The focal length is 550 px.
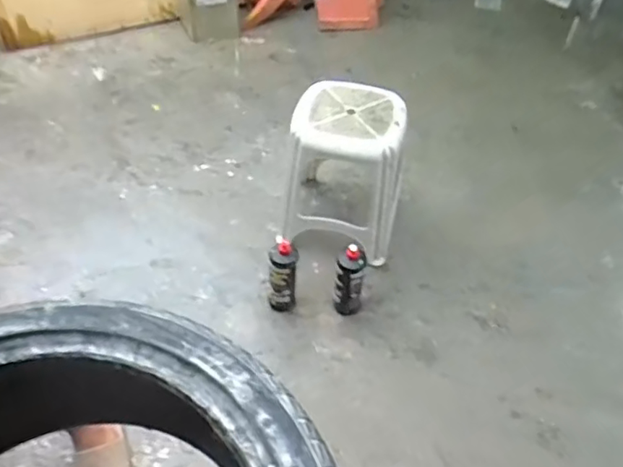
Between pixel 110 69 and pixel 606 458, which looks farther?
pixel 110 69

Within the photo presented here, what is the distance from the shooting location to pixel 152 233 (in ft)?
6.313

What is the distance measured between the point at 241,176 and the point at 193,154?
0.241 meters

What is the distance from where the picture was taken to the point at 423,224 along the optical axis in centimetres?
176.9

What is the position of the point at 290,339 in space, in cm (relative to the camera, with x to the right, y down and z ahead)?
(-6.4, 32.0, 167.1)

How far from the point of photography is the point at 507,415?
5.026 ft

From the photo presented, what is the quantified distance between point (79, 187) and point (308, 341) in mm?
1068

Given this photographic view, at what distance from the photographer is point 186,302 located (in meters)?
1.754

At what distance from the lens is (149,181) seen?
6.843 ft

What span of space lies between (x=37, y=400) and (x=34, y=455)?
0.713 metres

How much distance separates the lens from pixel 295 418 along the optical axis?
2.005 feet

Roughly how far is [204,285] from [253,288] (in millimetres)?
165

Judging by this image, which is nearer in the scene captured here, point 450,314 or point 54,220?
point 450,314

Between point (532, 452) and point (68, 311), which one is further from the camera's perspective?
point (532, 452)

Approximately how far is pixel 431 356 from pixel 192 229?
2.983 feet

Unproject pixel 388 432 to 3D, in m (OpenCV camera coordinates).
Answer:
(0.200, 0.518, 1.442)

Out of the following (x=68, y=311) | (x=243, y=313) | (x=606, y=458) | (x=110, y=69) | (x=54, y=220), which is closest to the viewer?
(x=68, y=311)

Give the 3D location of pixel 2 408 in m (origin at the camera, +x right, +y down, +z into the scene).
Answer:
(-0.452, 0.256, 0.809)

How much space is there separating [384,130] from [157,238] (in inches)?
34.05

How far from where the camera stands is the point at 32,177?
208.1 centimetres

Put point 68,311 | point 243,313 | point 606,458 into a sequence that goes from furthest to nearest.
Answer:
1. point 243,313
2. point 606,458
3. point 68,311

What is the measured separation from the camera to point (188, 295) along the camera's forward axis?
176.5 cm

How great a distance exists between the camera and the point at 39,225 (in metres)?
1.945
